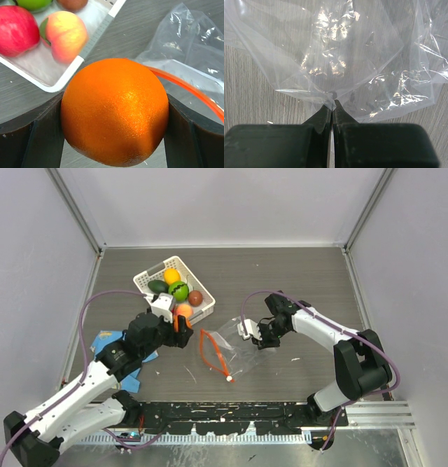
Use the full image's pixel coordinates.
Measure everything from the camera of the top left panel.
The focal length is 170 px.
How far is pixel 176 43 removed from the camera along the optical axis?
0.357 metres

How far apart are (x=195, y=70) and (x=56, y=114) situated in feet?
0.648

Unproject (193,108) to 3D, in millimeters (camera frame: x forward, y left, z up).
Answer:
(343, -162, -48)

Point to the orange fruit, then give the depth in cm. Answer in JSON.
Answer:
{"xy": [115, 111], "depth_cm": 9.8}

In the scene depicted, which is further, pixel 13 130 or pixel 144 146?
pixel 144 146

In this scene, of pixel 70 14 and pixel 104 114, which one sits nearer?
pixel 104 114

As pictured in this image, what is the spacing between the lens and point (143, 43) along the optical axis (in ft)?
1.147

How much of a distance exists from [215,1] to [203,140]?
435 millimetres

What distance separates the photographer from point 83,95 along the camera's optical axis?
10.5cm

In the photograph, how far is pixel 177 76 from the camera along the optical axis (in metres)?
0.237

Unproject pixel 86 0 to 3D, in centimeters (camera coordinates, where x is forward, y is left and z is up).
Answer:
(31.1, 4.7, 15.1)

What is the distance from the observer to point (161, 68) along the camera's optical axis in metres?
0.249

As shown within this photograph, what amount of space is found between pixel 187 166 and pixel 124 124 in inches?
1.48

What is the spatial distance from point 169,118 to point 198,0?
37.9 centimetres

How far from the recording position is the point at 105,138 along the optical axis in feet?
0.322

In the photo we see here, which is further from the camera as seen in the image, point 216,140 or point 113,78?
point 113,78

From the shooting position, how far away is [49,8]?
322 millimetres

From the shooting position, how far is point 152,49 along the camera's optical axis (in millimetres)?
349
